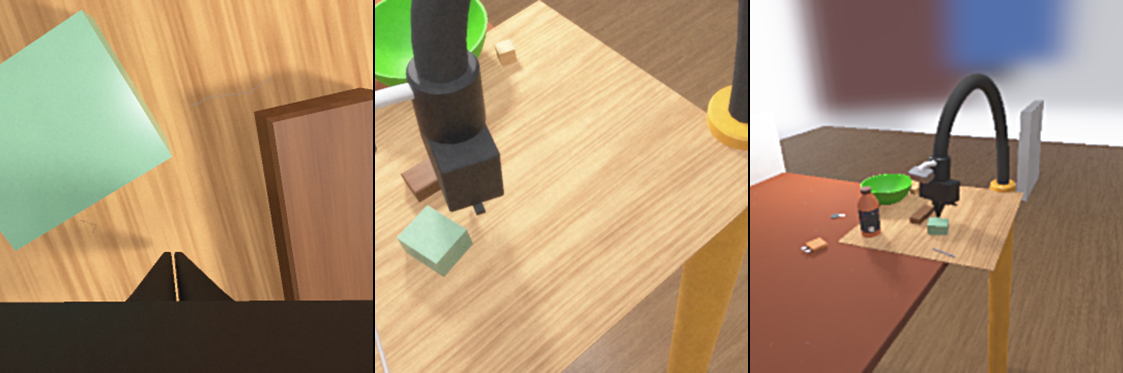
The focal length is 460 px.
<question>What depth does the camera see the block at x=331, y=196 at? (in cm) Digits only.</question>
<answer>15.4</answer>
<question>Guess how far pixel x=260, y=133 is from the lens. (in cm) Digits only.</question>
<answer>16.0</answer>
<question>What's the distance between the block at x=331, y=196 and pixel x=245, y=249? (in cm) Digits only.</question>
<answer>4.1</answer>
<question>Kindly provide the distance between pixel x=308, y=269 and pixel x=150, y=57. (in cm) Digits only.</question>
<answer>9.0</answer>
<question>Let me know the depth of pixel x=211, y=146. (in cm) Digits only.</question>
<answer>16.6</answer>
